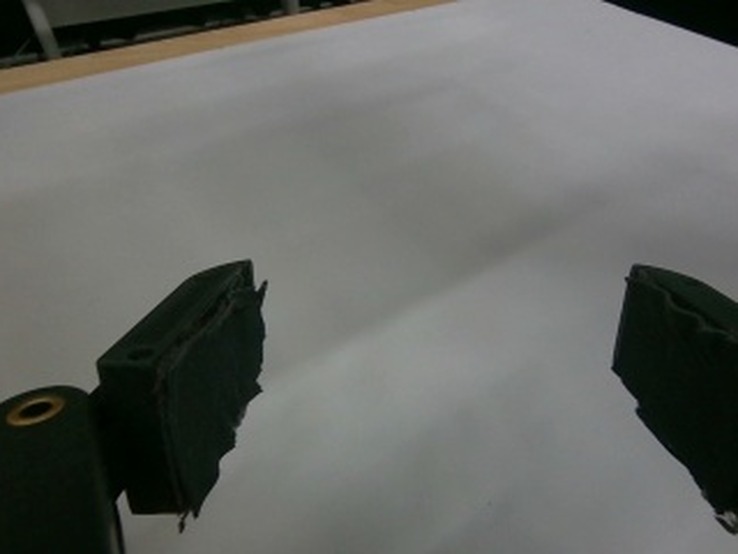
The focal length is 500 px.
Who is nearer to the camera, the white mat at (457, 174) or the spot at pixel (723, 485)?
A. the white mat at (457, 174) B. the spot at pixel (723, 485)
B. the spot at pixel (723, 485)
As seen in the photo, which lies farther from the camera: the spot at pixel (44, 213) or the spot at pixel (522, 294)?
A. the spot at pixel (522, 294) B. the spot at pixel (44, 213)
B. the spot at pixel (44, 213)
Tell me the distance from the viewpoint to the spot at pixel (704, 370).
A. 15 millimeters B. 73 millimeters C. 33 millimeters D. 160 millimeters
B. 73 millimeters
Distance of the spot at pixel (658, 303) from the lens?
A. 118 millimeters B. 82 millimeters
B. 82 millimeters
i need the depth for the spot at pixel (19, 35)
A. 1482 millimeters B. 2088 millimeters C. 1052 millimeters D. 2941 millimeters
A. 1482 millimeters
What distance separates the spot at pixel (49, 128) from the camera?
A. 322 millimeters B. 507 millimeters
A. 322 millimeters
